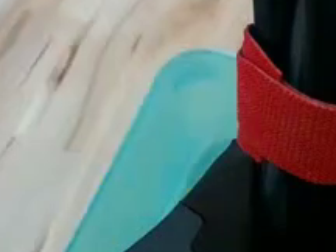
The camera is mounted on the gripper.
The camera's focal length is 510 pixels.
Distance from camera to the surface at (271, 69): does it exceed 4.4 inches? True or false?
false
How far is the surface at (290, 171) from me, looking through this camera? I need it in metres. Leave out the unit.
0.074
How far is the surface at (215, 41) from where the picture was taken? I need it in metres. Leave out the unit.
0.299
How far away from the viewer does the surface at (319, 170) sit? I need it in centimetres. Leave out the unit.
7.2
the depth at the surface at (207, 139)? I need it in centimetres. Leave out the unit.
26.8
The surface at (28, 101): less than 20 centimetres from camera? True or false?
false
